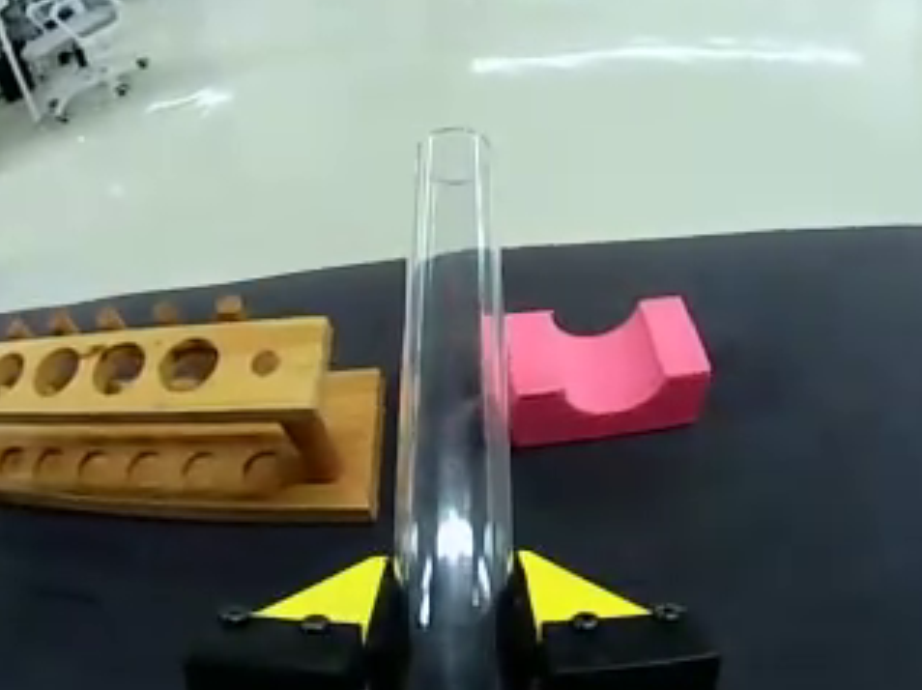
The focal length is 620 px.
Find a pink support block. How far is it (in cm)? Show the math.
Position in the image: (639, 375)
Opposite edges: (602, 333), (614, 437)
Apparent size = √((614 − 602)² + (437 − 333)²) = 105 px
Actual size ≈ 4.5 cm
Depth = focal length × actual size ÷ apparent size = 620 × 4.5 ÷ 105 = 26.6 cm
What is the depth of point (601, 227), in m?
1.57
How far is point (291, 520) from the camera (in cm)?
23.6
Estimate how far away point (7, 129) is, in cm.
247.5
